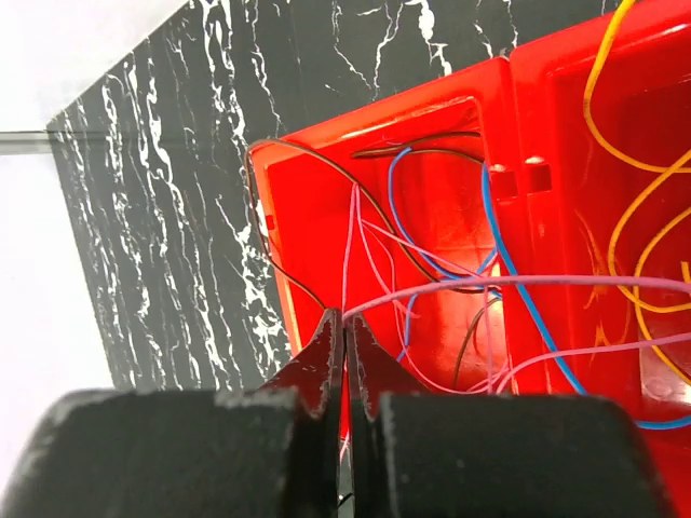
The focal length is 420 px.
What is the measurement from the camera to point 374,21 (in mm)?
224

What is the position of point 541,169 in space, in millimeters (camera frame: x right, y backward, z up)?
(51, -112, 25)

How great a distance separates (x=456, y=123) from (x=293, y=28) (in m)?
0.170

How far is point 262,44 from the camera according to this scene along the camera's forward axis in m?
0.286

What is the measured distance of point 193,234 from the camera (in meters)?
0.412

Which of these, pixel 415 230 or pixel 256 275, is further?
pixel 256 275

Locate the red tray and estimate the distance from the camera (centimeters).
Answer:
(313, 217), 20.5 centimeters

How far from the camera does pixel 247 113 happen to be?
0.314 metres

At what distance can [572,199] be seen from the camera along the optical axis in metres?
0.114

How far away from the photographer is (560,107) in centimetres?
10.8

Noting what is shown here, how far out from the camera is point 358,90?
0.241m

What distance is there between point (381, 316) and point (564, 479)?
8.30 inches

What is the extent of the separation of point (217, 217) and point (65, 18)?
11.48 inches

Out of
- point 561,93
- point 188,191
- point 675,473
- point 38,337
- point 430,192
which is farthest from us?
point 38,337

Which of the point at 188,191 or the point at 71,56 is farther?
the point at 71,56

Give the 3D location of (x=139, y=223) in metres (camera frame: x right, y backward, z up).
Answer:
(-0.247, -0.496, 0.047)

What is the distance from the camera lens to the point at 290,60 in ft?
0.891

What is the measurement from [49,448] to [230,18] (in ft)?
1.106
